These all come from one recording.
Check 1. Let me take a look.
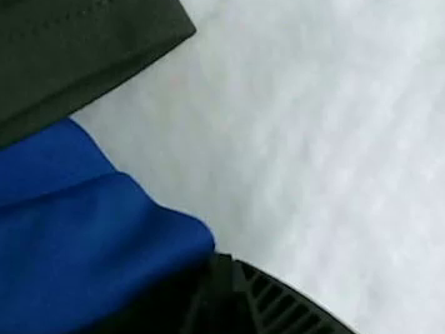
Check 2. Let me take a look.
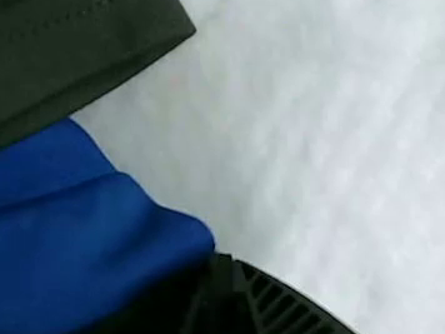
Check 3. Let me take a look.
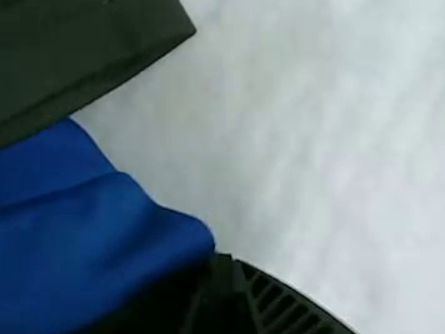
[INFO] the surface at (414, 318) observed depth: 12.9 centimeters
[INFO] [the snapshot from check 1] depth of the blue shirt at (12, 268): 10.5 centimeters
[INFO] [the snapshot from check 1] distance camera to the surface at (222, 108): 12.5 centimeters
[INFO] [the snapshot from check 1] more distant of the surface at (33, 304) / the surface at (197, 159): the surface at (197, 159)
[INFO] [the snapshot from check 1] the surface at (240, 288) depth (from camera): 11.4 centimeters
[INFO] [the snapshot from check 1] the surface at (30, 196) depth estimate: 11.1 centimeters
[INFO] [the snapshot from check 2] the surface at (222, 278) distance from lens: 11.8 centimeters
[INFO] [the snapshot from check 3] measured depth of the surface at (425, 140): 12.3 centimeters
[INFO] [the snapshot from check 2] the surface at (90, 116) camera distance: 12.6 centimeters
